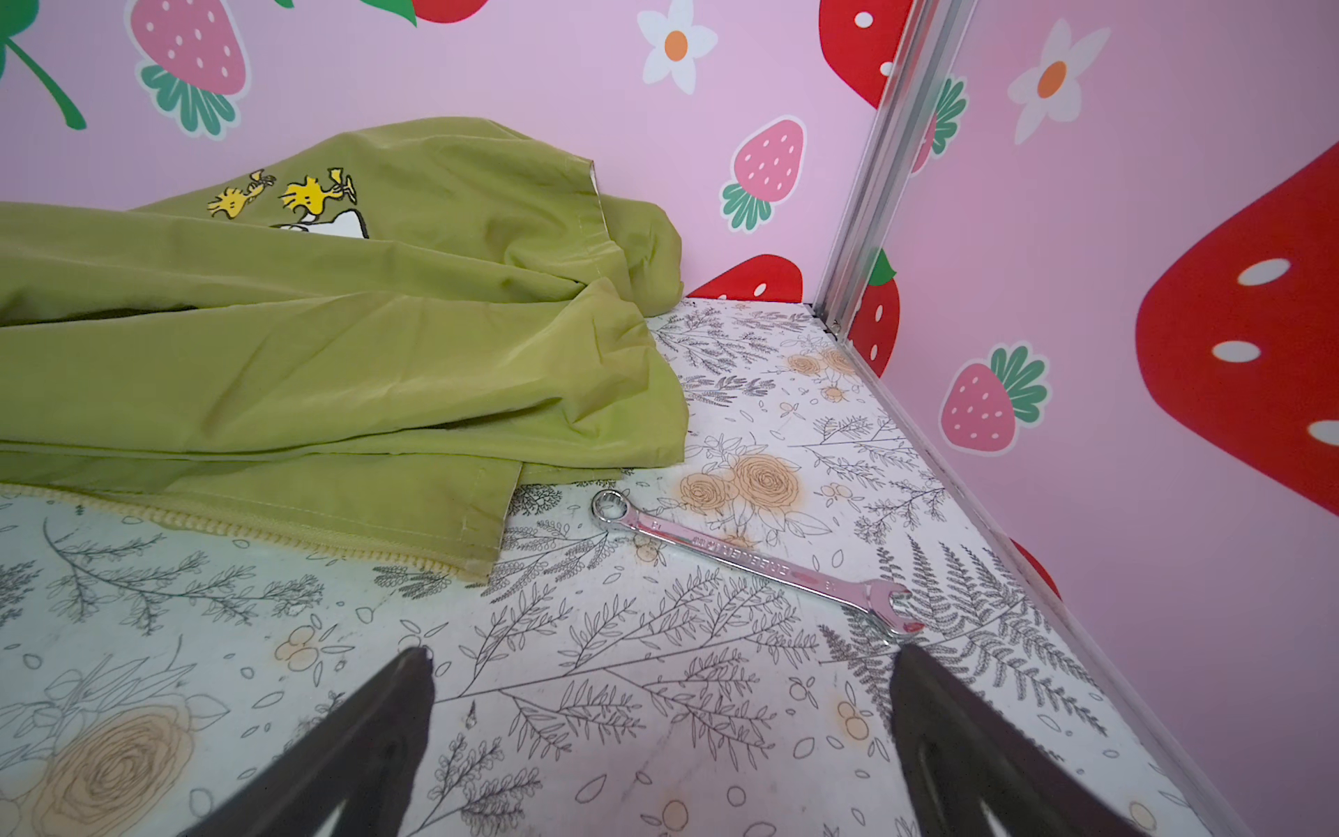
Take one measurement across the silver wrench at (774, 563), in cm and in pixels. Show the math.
True span: about 17.0 cm
Edge pixels: (601, 491), (923, 626)
Span in the image = sqrt((923 - 601)^2 + (626 - 491)^2) = 349 px
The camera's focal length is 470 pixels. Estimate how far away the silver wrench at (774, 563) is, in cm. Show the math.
Depth = focal length * true span / span in the image = 470 * 17.0 / 349 = 22.9 cm
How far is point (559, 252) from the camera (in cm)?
33.3
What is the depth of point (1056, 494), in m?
0.295
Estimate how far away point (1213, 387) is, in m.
0.221
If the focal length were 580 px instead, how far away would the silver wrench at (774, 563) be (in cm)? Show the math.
Depth = focal length * true span / span in the image = 580 * 17.0 / 349 = 28.3 cm
